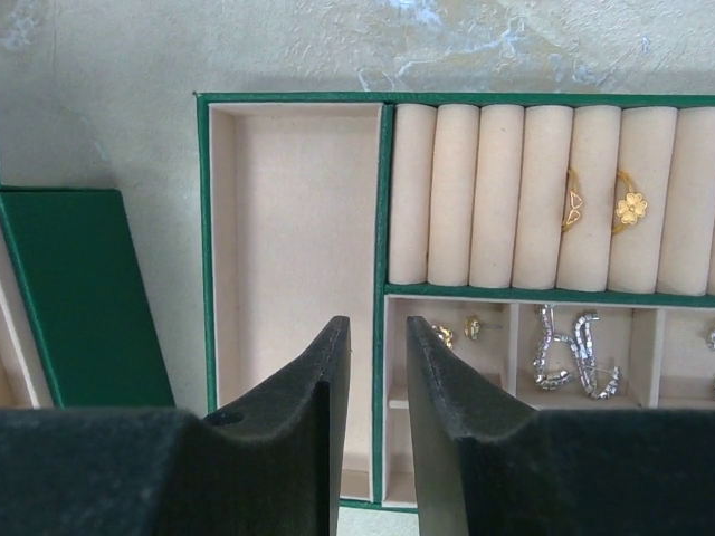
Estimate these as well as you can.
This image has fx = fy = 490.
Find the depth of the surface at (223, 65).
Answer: 0.193m
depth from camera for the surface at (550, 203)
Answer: 0.165m
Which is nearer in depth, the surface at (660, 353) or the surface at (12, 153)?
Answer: the surface at (660, 353)
